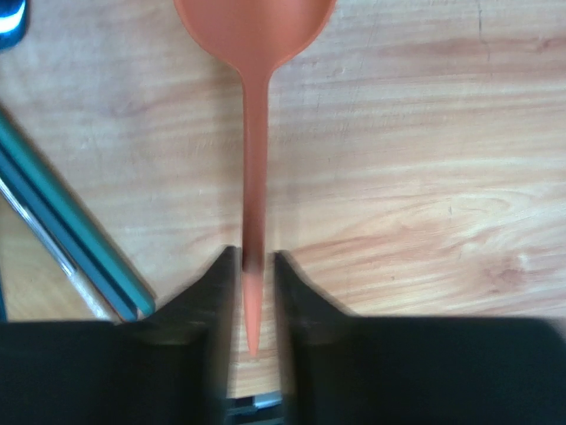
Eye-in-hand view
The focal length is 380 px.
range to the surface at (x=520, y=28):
13.4 cm
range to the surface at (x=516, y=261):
23.4 cm
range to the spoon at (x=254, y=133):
13.2 cm
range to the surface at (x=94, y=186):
14.2 cm
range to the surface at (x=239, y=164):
14.9 cm
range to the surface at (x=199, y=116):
13.2 cm
